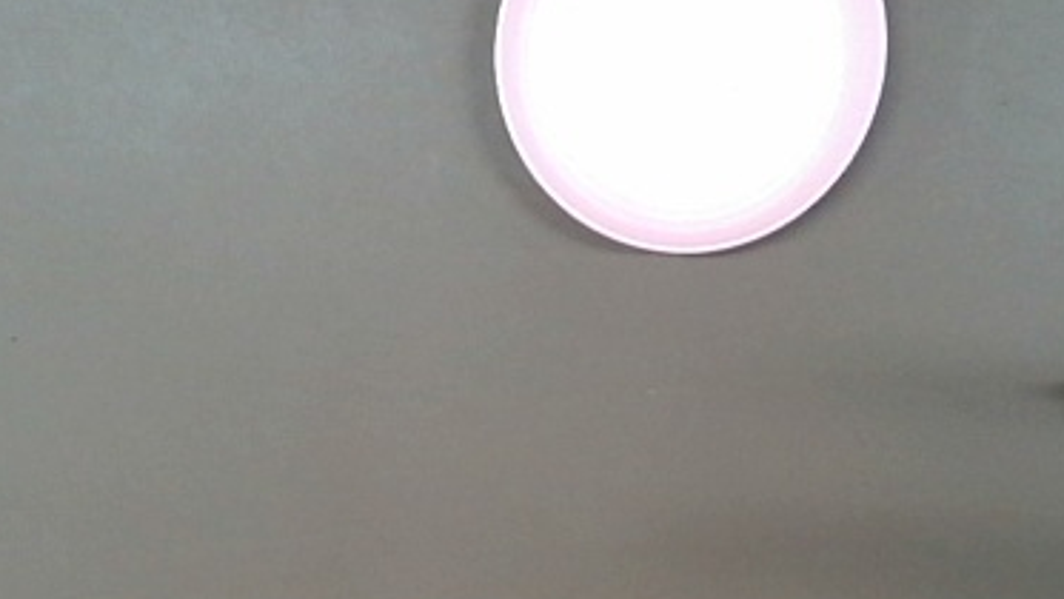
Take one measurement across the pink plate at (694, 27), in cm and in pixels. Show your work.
Real span: about 19.7 cm
Edges: (497, 48), (885, 48)
Apparent span = 885 - 497 = 388 px
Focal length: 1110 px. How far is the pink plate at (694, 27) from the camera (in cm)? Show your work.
Depth = focal length * real span / apparent span = 1110 * 19.7 / 388 = 56.4 cm
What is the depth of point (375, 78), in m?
0.593
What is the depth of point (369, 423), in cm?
63.9
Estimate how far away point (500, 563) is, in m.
0.657
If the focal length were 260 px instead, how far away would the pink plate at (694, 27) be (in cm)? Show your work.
Depth = focal length * real span / apparent span = 260 * 19.7 / 388 = 13.2 cm
